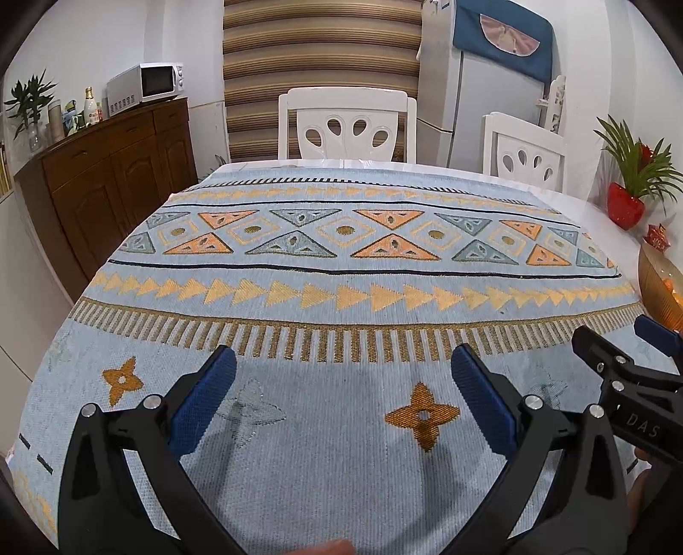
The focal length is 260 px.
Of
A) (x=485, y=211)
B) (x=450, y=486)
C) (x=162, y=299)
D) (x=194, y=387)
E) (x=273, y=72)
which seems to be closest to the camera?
(x=194, y=387)

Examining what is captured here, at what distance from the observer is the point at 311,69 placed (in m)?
1.29

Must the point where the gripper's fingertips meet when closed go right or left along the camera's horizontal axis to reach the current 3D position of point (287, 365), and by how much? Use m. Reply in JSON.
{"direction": "left", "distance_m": 0.033}

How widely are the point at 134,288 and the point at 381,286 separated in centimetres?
22.9

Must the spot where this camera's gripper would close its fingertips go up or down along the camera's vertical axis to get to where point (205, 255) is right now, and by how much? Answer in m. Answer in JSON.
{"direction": "up", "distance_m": 0.052}

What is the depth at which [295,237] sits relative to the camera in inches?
10.24

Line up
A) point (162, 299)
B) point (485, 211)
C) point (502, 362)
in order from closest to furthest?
point (502, 362) → point (162, 299) → point (485, 211)

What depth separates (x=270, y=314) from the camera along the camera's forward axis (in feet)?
0.60

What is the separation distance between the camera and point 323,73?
4.293ft

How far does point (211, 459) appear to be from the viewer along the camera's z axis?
0.10 metres

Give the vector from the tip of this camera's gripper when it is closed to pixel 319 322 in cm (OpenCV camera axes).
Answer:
(-1.5, -0.1, 5.1)

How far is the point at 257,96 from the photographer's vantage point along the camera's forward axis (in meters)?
1.38

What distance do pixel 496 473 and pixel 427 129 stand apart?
4.607ft

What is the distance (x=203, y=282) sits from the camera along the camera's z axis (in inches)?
8.10

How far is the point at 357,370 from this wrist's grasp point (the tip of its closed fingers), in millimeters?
35

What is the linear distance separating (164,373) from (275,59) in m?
1.82

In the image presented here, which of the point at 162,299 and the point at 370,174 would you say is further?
the point at 370,174

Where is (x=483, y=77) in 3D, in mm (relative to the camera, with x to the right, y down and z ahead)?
(613, -847, 773)

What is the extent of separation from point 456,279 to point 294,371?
15.8cm

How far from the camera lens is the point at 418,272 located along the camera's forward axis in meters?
0.23

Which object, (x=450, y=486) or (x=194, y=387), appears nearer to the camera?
(x=194, y=387)

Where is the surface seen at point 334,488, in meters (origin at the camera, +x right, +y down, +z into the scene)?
(-0.003, 0.105, 0.097)

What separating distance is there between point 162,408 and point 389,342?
0.14 metres

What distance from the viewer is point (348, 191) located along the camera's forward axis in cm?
34.0

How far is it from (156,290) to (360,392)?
0.19 meters

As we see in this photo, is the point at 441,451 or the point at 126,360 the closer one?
the point at 441,451

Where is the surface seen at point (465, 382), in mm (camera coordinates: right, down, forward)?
(53, 47, 97)
